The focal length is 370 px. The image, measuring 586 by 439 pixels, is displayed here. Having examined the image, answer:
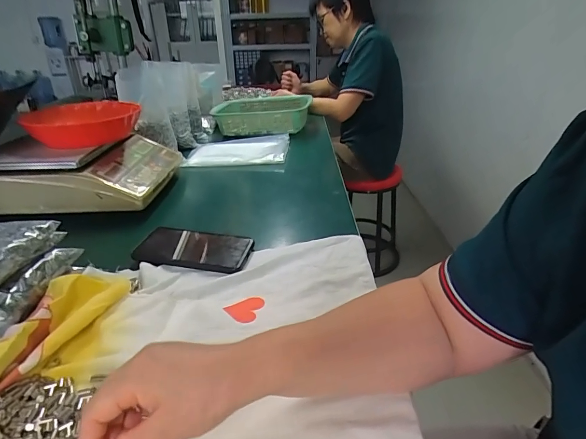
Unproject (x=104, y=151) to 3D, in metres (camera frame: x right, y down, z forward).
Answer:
(-0.349, -0.127, 0.691)

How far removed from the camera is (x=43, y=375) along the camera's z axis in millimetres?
362

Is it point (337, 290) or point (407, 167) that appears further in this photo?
point (407, 167)

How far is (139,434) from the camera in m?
0.242

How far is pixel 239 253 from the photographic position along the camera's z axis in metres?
0.528

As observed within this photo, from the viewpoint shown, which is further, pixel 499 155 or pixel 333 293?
pixel 499 155

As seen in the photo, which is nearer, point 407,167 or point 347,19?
point 347,19

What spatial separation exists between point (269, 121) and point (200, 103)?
0.246 m

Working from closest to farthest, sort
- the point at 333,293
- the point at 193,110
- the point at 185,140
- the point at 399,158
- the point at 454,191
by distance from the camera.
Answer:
the point at 333,293 < the point at 185,140 < the point at 193,110 < the point at 399,158 < the point at 454,191

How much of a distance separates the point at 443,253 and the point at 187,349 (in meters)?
1.761

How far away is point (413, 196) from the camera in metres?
1.721

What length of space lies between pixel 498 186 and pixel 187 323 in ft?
6.129

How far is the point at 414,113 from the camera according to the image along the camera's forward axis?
5.394ft

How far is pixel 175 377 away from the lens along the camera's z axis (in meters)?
0.252

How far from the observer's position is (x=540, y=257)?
240mm

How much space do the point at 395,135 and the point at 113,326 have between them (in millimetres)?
1334

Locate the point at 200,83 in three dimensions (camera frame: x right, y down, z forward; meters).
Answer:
(-0.288, -0.425, 1.162)

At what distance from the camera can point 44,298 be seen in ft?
1.359

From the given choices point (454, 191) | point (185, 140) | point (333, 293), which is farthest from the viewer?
point (454, 191)

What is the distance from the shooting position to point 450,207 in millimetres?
1828

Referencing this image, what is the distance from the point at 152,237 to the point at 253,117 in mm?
622

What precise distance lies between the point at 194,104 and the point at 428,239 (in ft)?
4.097

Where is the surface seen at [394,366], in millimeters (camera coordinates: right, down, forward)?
(83, 120, 304)
